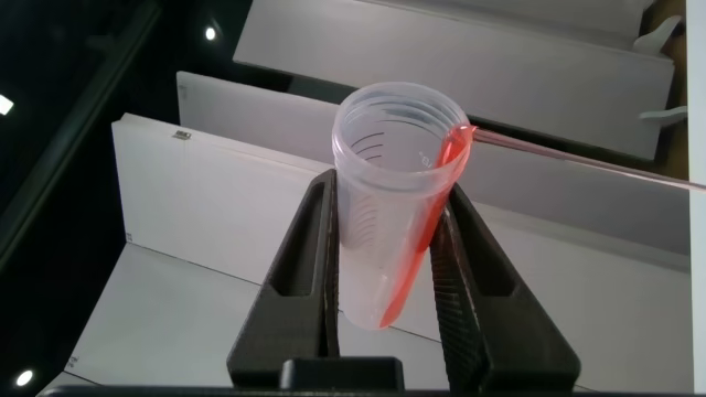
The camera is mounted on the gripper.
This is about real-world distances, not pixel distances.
The spot at (31, 356) and the spot at (234, 315) are 6.8 feet apart.
In this image, the depth of the spot at (198, 190) is roughly 3.3 feet.
The difference in camera distance, the spot at (17, 309) minus the spot at (270, 153), is 3.9 feet.
Along the camera's viewing axis, the spot at (234, 315) is 3.5 feet out.
The spot at (73, 21) sits 7.0 feet from the camera.
From the camera's viewpoint, the farther of the spot at (31, 356) and the spot at (312, 15) is the spot at (31, 356).
Taking depth into account, the spot at (198, 190) and the spot at (312, 15) are 3.3 feet apart.
